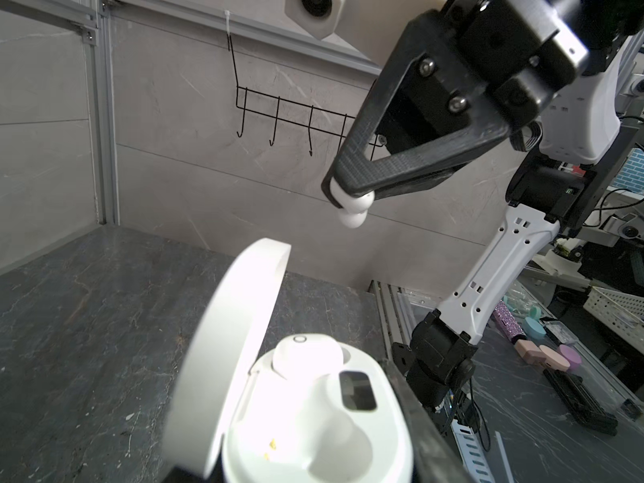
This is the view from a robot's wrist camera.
estimated depth of the spot at pixel (x=508, y=91)	115 millimeters
more remote of the spot at pixel (x=188, y=308) and the spot at pixel (x=493, y=122)	The spot at pixel (x=188, y=308)
the spot at pixel (x=54, y=98) camera distance	511 millimeters
3D dist the spot at pixel (x=379, y=33) to the spot at pixel (x=493, y=122)	83 millimeters
depth to the spot at pixel (x=379, y=33)	151 millimeters
the spot at pixel (x=504, y=129) range from camera	119 millimeters
the spot at pixel (x=290, y=133) depth from viewpoint	617 millimeters
3D dist the spot at pixel (x=188, y=308) to the spot at pixel (x=290, y=133)	408 millimeters
